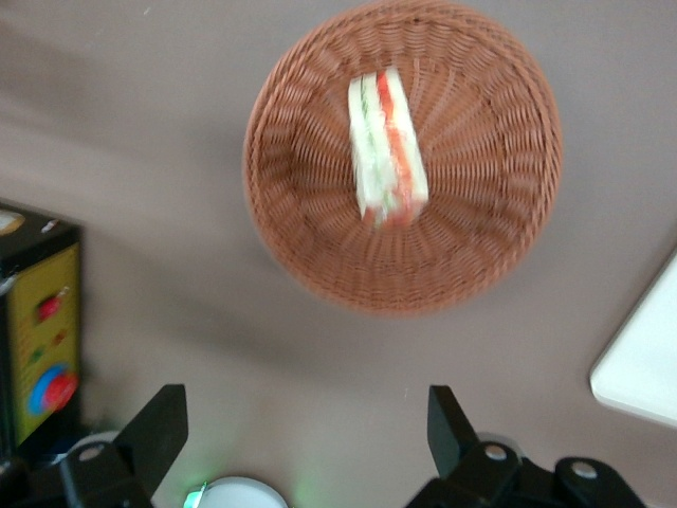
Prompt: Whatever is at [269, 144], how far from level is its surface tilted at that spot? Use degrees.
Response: 63

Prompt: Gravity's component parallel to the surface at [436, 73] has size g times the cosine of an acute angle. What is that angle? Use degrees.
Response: 85

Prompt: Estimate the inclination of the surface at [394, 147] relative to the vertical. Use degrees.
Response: 39

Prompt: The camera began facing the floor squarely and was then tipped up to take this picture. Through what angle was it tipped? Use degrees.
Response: 22

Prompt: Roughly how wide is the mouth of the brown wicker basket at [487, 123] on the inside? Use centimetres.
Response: 27.4

